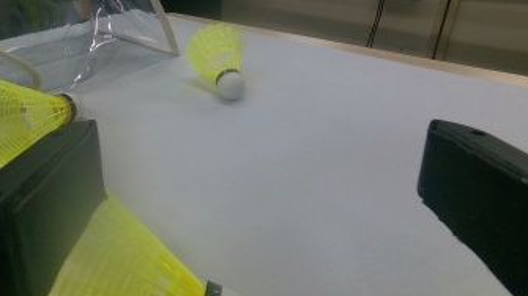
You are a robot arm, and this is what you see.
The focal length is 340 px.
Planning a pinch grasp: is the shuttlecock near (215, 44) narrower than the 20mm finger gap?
No.
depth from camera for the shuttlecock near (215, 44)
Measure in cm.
34.8cm.
